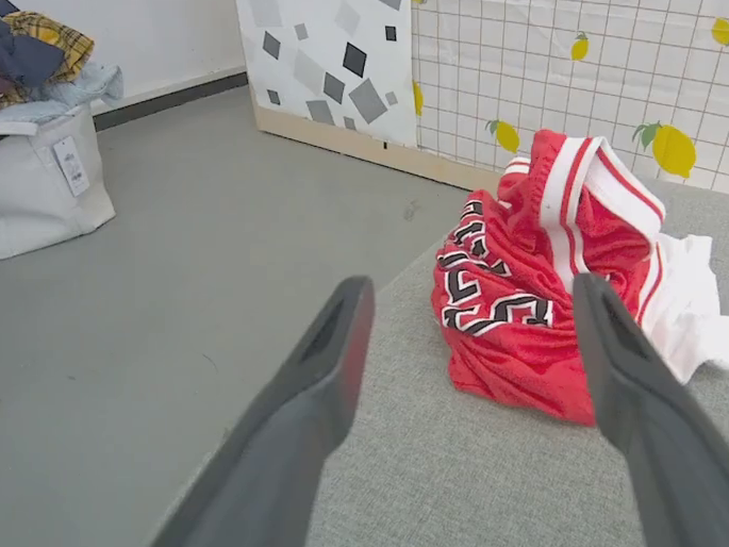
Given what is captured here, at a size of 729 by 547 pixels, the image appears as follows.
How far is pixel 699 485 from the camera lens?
60 mm

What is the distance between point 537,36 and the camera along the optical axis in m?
0.94

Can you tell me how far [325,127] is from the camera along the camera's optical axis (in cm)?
140.2

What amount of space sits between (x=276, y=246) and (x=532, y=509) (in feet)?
3.10

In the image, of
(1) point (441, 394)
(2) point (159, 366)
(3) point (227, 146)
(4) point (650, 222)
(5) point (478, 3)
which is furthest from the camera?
(3) point (227, 146)

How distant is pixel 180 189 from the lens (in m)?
1.37

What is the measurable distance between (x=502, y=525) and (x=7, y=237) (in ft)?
3.91

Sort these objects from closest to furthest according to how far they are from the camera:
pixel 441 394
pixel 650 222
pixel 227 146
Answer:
1. pixel 650 222
2. pixel 441 394
3. pixel 227 146

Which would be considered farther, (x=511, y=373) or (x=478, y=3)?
(x=478, y=3)

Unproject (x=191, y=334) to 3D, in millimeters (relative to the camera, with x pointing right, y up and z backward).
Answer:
(-285, -100, -923)

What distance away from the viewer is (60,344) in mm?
935

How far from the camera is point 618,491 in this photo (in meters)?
0.22

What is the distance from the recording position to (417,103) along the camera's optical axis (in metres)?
1.18

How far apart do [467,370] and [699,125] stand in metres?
0.83

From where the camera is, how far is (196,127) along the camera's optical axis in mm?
1719

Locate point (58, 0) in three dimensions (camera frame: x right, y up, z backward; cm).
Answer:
(-81.1, 72.9, -146.8)

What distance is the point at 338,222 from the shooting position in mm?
1175

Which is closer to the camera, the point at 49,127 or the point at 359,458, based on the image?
the point at 359,458

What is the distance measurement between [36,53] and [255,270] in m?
0.54

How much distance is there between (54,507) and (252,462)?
76.0cm

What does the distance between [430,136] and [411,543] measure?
1.09 meters

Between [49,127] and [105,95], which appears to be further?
[105,95]

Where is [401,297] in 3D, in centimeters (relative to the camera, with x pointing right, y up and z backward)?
(2.7, -1.6, -37.4)
